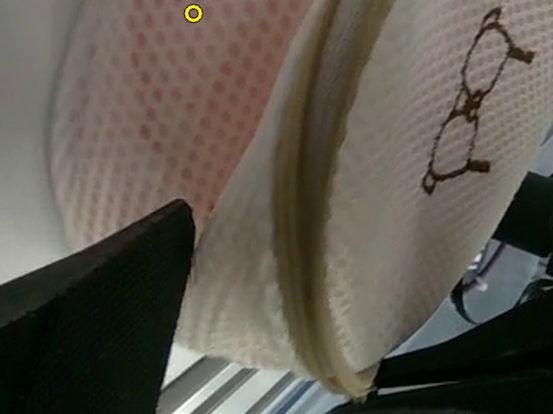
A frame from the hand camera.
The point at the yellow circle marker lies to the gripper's left.
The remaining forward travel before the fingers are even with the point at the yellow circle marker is 0.04 m.
